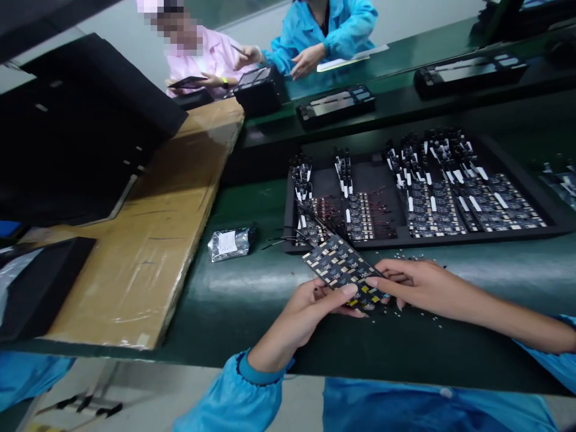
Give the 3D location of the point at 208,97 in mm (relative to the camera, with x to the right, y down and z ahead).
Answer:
(-391, -790, 1006)

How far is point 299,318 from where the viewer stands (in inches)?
9.42

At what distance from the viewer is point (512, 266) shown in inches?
9.14

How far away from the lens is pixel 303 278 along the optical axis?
1.161 feet

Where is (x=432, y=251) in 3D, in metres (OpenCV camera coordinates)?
(0.243, 0.080, 0.282)

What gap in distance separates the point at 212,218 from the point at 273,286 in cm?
30.1

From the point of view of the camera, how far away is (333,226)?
1.112ft

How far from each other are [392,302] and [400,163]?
344 millimetres

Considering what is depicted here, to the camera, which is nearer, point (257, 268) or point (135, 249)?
point (257, 268)

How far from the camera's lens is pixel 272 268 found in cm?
38.8

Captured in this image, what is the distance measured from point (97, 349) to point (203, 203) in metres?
0.444

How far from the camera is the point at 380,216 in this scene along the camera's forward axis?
33.4 cm

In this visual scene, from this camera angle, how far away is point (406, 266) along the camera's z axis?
0.721 ft

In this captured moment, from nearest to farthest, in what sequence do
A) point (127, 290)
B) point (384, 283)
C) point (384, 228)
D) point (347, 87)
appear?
point (384, 283), point (384, 228), point (127, 290), point (347, 87)

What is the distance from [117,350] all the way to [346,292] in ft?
1.606

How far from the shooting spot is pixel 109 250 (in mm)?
603

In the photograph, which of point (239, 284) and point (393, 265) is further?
point (239, 284)

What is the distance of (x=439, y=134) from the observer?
0.349 m

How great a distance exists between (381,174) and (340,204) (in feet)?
0.430

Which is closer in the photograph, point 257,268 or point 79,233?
point 257,268

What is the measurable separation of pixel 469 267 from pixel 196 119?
1223 mm

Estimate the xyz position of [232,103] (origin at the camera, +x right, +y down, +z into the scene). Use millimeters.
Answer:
(-278, -772, 1013)

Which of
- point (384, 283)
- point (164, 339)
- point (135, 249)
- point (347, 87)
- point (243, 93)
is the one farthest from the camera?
point (243, 93)
